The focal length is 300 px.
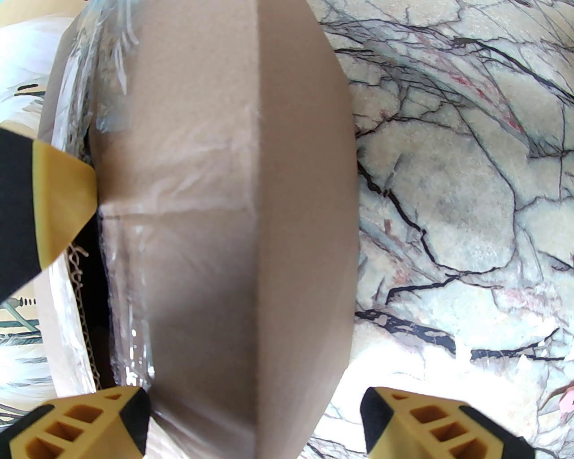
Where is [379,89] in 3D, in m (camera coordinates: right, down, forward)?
(0.093, -0.110, 0.198)

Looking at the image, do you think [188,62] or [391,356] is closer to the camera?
[188,62]

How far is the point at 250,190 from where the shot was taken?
6.9 cm

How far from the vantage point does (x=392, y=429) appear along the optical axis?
6.6cm

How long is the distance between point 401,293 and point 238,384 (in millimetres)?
159

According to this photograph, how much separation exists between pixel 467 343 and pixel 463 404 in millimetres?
131

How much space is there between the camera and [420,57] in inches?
6.92

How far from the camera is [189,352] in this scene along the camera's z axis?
7.8 cm

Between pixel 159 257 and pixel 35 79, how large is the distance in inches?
18.53

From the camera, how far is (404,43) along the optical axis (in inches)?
7.16

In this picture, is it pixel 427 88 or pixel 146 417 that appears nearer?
pixel 146 417

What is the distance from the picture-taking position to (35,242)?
0.066m

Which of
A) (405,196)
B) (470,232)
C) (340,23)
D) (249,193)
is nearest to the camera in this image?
(249,193)

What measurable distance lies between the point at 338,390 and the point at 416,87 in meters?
0.245

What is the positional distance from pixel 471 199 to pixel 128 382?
21.9 cm

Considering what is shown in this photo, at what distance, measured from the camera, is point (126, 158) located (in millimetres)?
86

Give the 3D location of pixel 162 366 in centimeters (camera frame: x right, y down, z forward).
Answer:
(-3.0, 4.2, 8.3)

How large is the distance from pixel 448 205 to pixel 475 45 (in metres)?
0.138

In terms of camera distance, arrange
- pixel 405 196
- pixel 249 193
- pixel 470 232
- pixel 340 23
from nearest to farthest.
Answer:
pixel 249 193 < pixel 470 232 < pixel 405 196 < pixel 340 23

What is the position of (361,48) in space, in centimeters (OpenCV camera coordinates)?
(8.6, -15.4, 20.4)

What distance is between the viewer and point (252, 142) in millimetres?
69

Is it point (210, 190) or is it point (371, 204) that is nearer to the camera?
point (210, 190)

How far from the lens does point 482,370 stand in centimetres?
14.8
